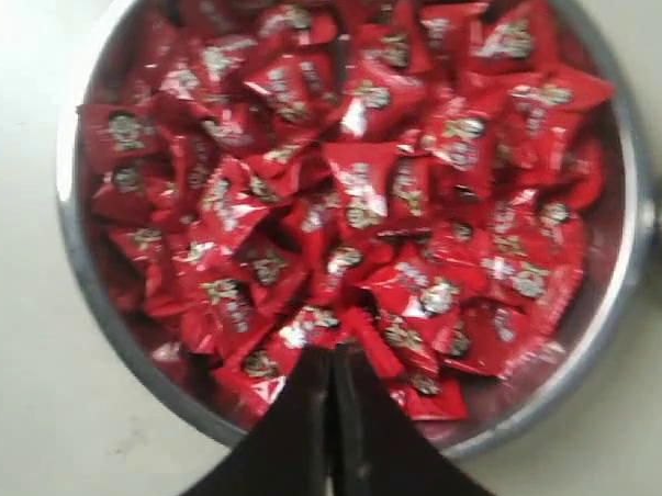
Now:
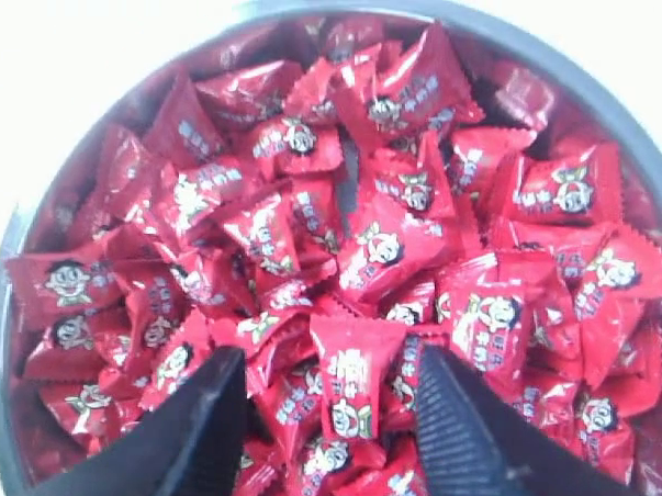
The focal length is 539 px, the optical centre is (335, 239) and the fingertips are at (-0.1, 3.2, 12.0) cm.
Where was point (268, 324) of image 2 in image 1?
[290, 149]
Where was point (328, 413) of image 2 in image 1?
[345, 214]
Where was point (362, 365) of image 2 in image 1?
[368, 173]
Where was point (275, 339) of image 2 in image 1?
[297, 159]
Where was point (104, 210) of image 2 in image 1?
[144, 82]
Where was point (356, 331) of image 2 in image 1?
[360, 152]
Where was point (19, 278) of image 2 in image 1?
[85, 123]
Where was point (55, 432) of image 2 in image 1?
[120, 261]
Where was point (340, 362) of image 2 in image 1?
[349, 172]
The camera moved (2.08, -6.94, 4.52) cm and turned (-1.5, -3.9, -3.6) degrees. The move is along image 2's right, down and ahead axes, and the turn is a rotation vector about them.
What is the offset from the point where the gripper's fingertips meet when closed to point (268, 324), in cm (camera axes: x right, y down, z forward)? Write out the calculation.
Match in image 1: (290, 149)
Lens distortion: small
With the camera's turn undone = (290, 149) rotated by (1.5, 3.9, 3.6) degrees = (333, 133)
Disparity in y = 133 - 324 = -191 px
Pixels from centre = 133 - 239 = -106 px
Depth = (focal length * move down - pixels from centre * move ahead) / disparity = (539 * (-6.94) - (-106) * 4.52) / (-191) = (-3740.66 - (-479.12)) / (-191) = -3261.54 / (-191) = 17.1 cm
Right of the camera = (x - centre x) * depth / focal length = (268 - 335) * 17.1 / 539 = -2.1 cm
Down from the camera = (y - centre y) * depth / focal length = (324 - 239) * 17.1 / 539 = 2.7 cm
Offset = (right, down, depth) - fingertips = (-2.1, 2.7, 17.1) - (-0.1, 3.2, 12.0) = (-2.0, -0.5, 5.1) cm
Between the fingers? no
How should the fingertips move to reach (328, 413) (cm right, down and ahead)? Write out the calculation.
Match in image 1: (345, 214)
Lens distortion: small
With the camera's turn undone = (345, 214) rotated by (1.5, 3.9, 3.6) degrees = (384, 202)
Disparity in y = 202 - 413 = -211 px
Pixels from centre = 202 - 239 = -37 px
Depth = (focal length * move down - pixels from centre * move ahead) / disparity = (539 * (-6.94) - (-37) * 4.52) / (-211) = (-3740.66 - (-167.24)) / (-211) = -3573.42 / (-211) = 16.9 cm
Right of the camera = (x - centre x) * depth / focal length = (328 - 335) * 16.9 / 539 = -0.2 cm
Down from the camera = (y - centre y) * depth / focal length = (413 - 239) * 16.9 / 539 = 5.5 cm
Offset = (right, down, depth) - fingertips = (-0.2, 5.5, 16.9) - (-0.1, 3.2, 12.0) = (-0.1, 2.3, 4.9) cm
Between the fingers? no
